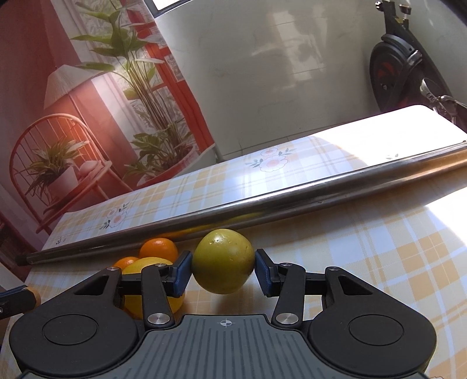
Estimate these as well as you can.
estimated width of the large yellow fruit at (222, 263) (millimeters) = 38
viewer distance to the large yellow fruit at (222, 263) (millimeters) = 126
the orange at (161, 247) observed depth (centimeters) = 20.2
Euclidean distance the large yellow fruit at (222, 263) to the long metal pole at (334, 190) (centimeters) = 12.1
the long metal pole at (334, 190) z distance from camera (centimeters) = 17.6
